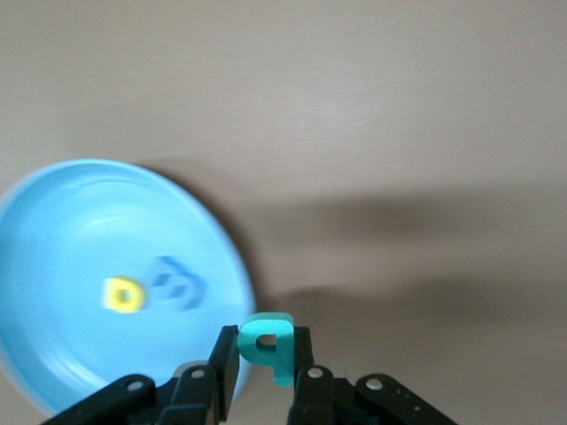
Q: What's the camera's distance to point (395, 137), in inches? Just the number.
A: 7.8
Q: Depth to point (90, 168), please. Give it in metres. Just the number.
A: 0.215
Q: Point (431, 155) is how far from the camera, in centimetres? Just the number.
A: 19.5
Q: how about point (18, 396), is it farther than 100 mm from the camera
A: Yes
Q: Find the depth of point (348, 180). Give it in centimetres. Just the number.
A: 20.6
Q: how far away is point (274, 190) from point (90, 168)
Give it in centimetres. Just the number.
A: 11.6
